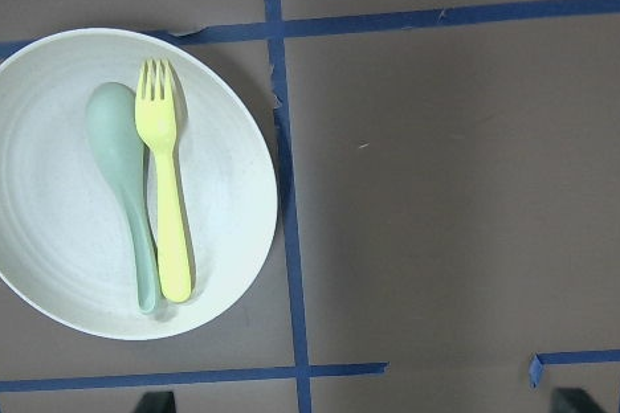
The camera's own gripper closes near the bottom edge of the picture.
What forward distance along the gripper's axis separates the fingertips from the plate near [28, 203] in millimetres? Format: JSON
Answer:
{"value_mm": 252}
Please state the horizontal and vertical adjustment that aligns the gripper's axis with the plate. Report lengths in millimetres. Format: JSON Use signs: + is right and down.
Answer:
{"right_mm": -206, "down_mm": -20}
